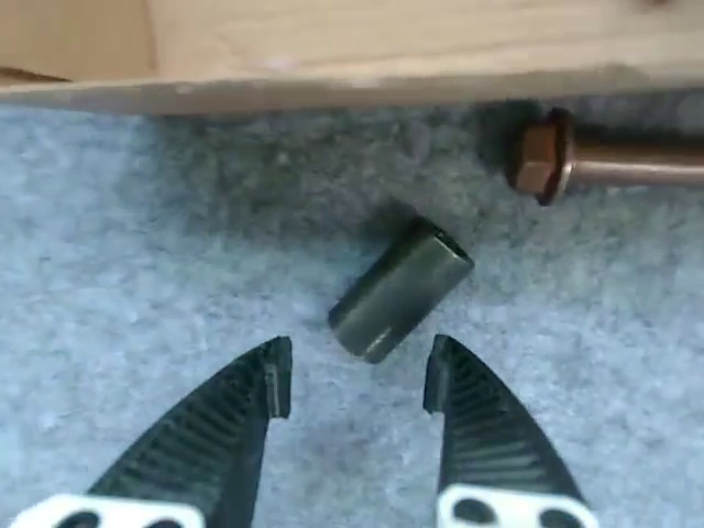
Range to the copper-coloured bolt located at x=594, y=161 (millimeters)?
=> Maybe 121 mm.
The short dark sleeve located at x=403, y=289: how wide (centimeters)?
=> 2.1 cm or so.
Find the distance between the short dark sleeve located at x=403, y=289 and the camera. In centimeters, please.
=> Approximately 14.4 cm.
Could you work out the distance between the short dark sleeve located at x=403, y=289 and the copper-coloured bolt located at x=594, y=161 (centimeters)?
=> About 5.9 cm, straight-line.
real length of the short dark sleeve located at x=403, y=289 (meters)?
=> That's around 0.046 m.
